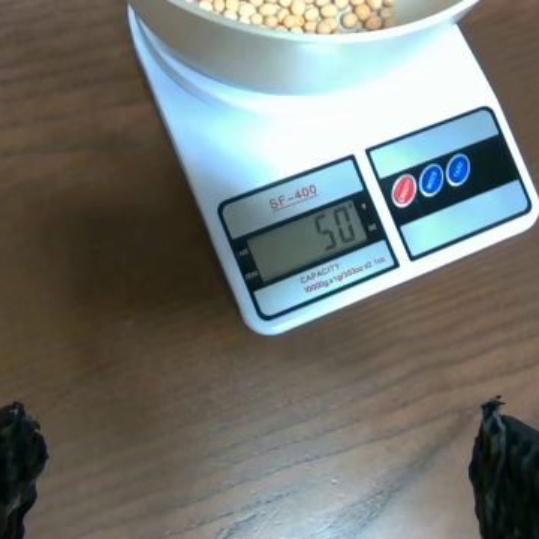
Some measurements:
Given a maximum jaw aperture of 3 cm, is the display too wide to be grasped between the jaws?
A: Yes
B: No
B: No
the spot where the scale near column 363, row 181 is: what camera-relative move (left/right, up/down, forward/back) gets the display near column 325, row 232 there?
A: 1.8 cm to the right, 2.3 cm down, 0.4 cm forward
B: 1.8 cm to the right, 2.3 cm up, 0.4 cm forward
B: 1.8 cm to the right, 2.3 cm up, 0.4 cm forward
